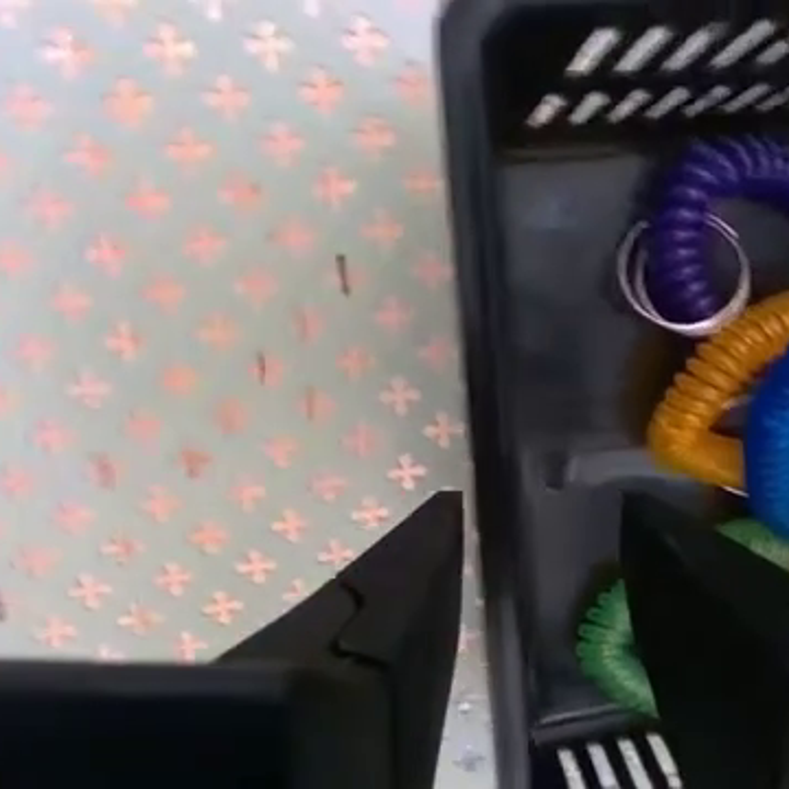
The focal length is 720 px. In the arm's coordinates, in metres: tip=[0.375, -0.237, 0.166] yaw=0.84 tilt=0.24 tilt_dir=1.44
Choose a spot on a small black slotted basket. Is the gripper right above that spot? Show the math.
Small black slotted basket: at (737, 417)
Going straight down, the gripper lands at: (493, 451)
Offset right in the picture ≈ 0.044 m
Offset up in the picture ≈ 0.010 m
Picture right, in the arm's axes = (cos(yaw), sin(yaw)) = (cos(0.84), sin(0.84)) = (0.667, 0.745)
Picture up, in the arm's axes = (-sin(yaw), cos(yaw)) = (-0.745, 0.667)
Move = offset right × picture right + offset up × picture up = 0.044 × (0.667, 0.745) + 0.010 × (-0.745, 0.667) = (0.022, 0.039) m
Goal = tip + move = (0.375, -0.237) + (0.022, 0.039) = (0.397, -0.198) m
Length of the move = √(0.022² + 0.039²) = 0.045 m
Lined up (within 0.02 m)? 0.045 ≥ 0.02, so no
